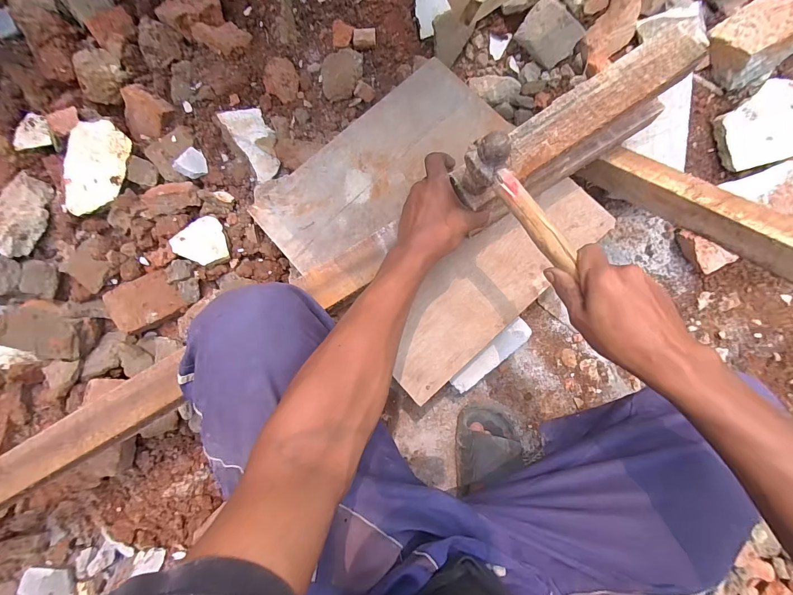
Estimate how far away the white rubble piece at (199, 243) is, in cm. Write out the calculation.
Opposite edges: (171, 250), (225, 234)
Actual size ≈ 9.9 cm
Size in the image = √((225 - 171)² + (250 - 234)²) = 56 px
Focal length ≈ 350 px
Distance from the camera = focal length × actual size / size in the image = 350 × 9.9 / 56 = 61.9 cm
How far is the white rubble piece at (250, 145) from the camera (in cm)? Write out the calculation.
Opposite edges: (232, 110), (271, 179)
Actual size ≈ 14.7 cm
Size in the image = √((271 - 232)² + (179 - 110)²) = 79 px
Distance from the camera = focal length × actual size / size in the image = 350 × 14.7 / 79 = 65.1 cm
